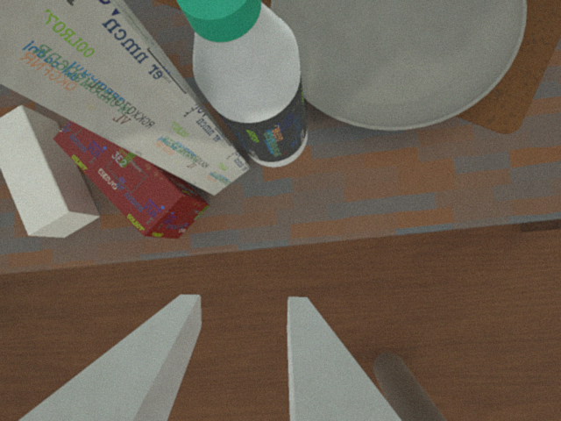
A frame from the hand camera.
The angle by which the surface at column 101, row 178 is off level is 0 degrees.
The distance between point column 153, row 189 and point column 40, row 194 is 0.102 m.
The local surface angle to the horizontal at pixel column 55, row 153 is 90 degrees.
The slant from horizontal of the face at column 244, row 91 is 66 degrees.
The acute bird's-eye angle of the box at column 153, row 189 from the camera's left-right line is 44 degrees.
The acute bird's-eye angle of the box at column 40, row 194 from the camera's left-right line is 61 degrees.
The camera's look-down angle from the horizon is 80 degrees.
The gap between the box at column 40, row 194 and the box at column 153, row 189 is 0.023 m.
